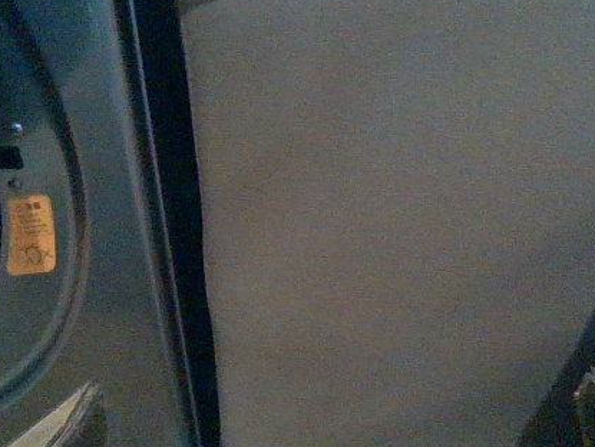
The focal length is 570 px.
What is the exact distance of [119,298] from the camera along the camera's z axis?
15.50 inches

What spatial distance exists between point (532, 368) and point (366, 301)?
140 mm

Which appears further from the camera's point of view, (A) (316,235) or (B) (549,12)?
(A) (316,235)

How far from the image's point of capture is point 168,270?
39.8 centimetres

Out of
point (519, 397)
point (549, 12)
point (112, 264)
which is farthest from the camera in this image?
point (519, 397)

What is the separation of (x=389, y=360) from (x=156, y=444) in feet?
0.67

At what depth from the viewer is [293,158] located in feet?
1.20

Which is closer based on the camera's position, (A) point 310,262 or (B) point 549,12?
(B) point 549,12

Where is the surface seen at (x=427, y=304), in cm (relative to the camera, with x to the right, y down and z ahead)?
(9.2, 5.8, 40.5)

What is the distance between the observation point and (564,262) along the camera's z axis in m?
0.38

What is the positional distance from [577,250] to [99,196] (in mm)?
312

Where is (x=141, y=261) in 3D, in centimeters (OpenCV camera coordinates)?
(-10.5, 2.6, 37.9)

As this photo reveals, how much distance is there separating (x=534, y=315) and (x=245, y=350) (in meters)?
0.22

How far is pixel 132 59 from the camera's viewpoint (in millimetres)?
329

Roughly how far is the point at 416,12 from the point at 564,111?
0.10 meters

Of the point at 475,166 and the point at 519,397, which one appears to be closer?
the point at 475,166

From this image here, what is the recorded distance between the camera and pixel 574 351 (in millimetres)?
417

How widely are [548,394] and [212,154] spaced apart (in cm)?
31.4

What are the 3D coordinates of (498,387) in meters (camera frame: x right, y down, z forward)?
(0.156, 0.128, 0.440)

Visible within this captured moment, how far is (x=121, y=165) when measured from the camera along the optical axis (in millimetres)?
347

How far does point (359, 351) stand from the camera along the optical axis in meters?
0.43

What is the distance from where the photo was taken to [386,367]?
438 millimetres

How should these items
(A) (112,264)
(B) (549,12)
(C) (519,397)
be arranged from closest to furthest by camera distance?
(B) (549,12), (A) (112,264), (C) (519,397)
